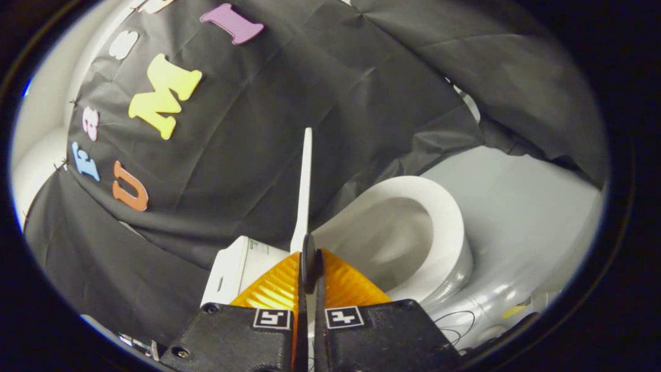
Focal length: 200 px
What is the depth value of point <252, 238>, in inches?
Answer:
About 46.0 inches from the camera.
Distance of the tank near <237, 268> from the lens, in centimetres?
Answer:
Roughly 43.4 centimetres from the viewpoint.
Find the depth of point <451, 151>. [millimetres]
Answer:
Roughly 899 millimetres from the viewpoint.
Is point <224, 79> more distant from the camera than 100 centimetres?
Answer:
no
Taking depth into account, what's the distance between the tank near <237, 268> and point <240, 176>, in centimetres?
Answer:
Around 62.9 centimetres.
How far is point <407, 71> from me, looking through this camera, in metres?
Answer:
Around 0.720 metres.
